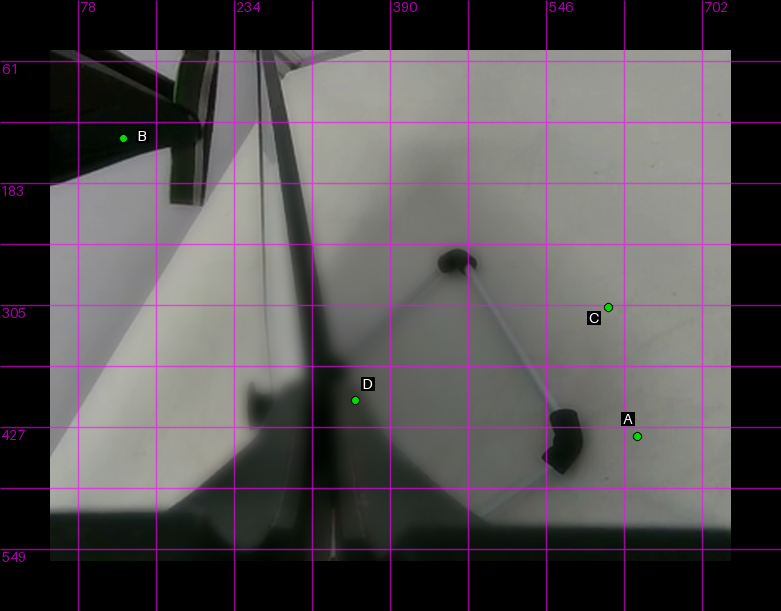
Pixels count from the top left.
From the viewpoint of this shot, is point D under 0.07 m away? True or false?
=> false
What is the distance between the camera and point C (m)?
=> 0.291 m
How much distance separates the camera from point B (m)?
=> 0.280 m
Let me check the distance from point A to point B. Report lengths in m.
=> 0.248 m
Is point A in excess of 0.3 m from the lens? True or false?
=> false
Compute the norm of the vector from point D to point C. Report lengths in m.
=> 0.192 m
